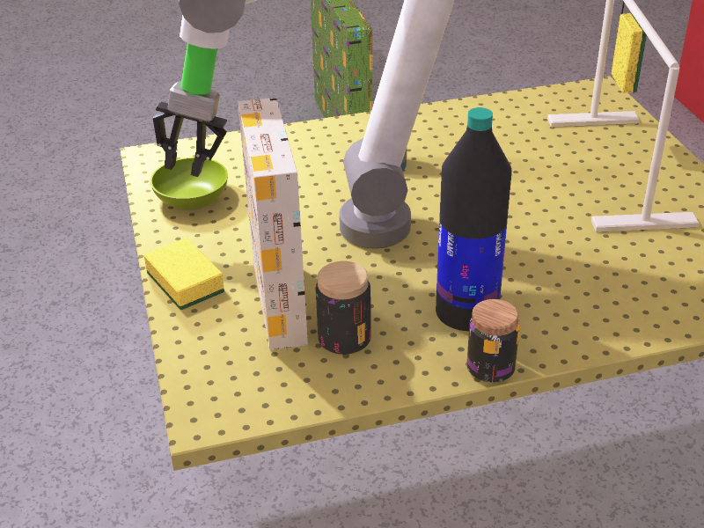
1. Report the depth value at the jar near (493, 341). In meters, please. Leave out the unit.
1.23
2. Find the depth of pixel (374, 135). In meters, please. Leave out the unit.
1.43
3. Quick sanity check: the bowl near (188, 187) more than 1.1 m out from the camera?
yep
4. What depth would a depth sensor at the camera report for the sponge near (628, 54) in meters? Leave out the unit.
1.59
5. What is the depth value of pixel (355, 123) in meters? Leave out the unit.
1.82
6. Which is further off, pixel (574, 487) or pixel (191, 190)?
pixel (574, 487)
7. Tell me the distance from the viewpoint to pixel (355, 202). In meters, please. Leave out the unit.
1.47
